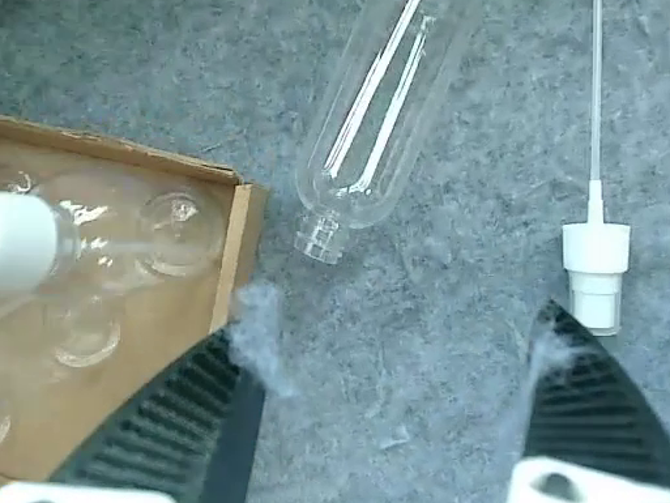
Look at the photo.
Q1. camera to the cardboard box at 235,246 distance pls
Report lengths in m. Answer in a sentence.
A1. The estimated depth of the cardboard box at 235,246 from the camera is 0.207 meters.

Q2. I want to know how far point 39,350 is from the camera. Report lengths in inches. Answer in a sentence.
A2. The camera is separated from point 39,350 by 10.2 inches.

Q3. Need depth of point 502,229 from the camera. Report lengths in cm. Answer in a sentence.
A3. Seen from the camera, point 502,229 lies at a depth of 23.7 centimeters.

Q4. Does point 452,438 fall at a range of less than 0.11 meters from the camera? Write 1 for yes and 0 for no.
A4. 0

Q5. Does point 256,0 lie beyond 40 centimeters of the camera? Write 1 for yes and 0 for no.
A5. 0

